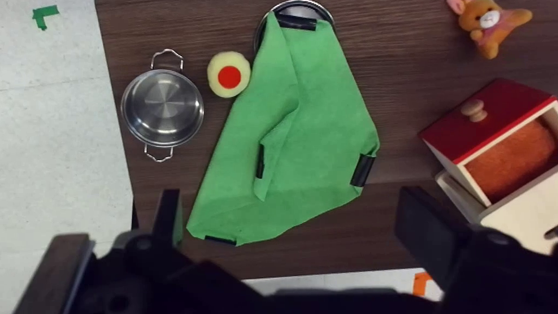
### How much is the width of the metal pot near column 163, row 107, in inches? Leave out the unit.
4.0

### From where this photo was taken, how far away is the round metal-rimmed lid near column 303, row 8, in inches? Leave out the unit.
18.8

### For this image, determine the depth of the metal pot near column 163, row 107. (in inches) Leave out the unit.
20.5

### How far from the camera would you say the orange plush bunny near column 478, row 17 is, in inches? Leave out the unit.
18.2

